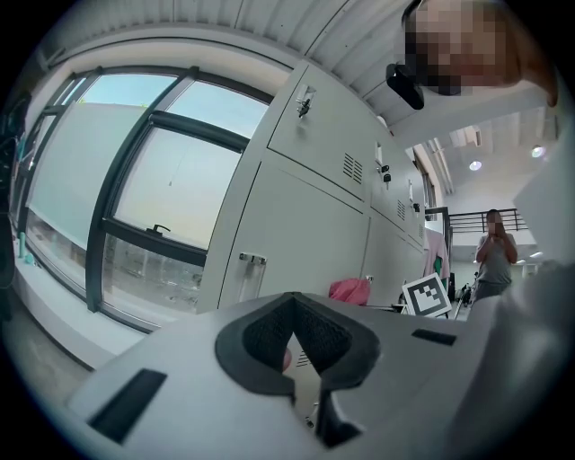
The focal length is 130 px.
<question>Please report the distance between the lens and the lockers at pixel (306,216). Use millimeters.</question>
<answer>241 mm, roughly.</answer>
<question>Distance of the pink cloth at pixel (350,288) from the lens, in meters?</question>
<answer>The camera is 0.232 m from the pink cloth at pixel (350,288).</answer>
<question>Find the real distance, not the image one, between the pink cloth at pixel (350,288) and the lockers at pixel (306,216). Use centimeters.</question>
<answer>Around 16.1 cm.</answer>
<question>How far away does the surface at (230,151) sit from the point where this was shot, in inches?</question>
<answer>Roughly 33.7 in from the viewpoint.</answer>
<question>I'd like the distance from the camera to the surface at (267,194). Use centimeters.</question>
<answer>Roughly 21.3 cm from the viewpoint.</answer>
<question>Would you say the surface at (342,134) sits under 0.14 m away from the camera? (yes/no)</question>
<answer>no</answer>
